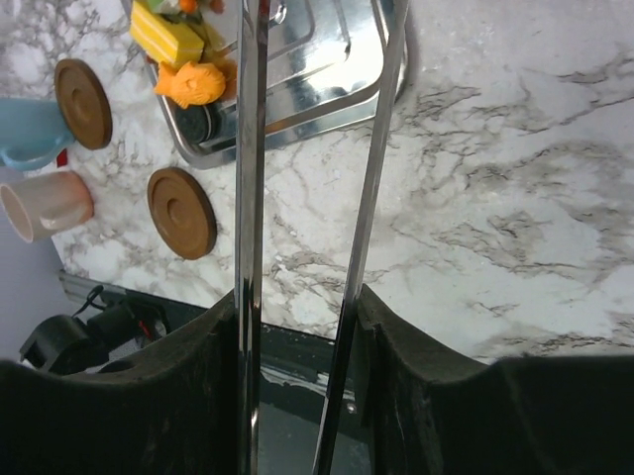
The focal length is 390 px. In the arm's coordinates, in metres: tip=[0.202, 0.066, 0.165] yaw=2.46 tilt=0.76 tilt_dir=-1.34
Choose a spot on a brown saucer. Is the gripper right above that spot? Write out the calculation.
Brown saucer: at (181, 212)
Where the gripper would land: (442, 187)
Error right in the image ≈ -0.291 m
Error up in the image ≈ -0.083 m
Image right, in the arm's axes = (cos(yaw), sin(yaw)) = (cos(2.46), sin(2.46)) = (-0.777, 0.630)
Image up, in the arm's axes = (-sin(yaw), cos(yaw)) = (-0.630, -0.777)
Move = error right × image right + error up × image up = -0.291 × (-0.777, 0.630) + (-0.083) × (-0.630, -0.777) = (0.278, -0.119) m
Target = tip + move = (0.202, 0.066) + (0.278, -0.119) = (0.480, -0.053) m
Length of the move = √(0.278² + (-0.119)²) = 0.302 m
Lined up (within 0.02 m)? 0.302 ≥ 0.02, so no
